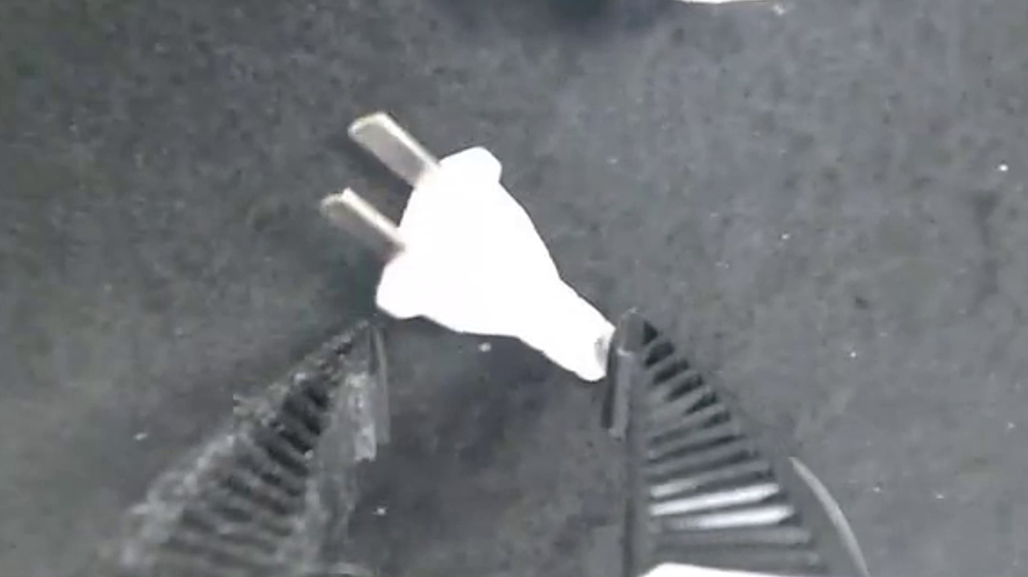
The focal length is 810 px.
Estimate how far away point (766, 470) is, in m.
0.095
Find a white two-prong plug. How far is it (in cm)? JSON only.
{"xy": [465, 251], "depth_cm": 11.3}
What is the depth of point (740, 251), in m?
0.134
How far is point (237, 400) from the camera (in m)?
0.120
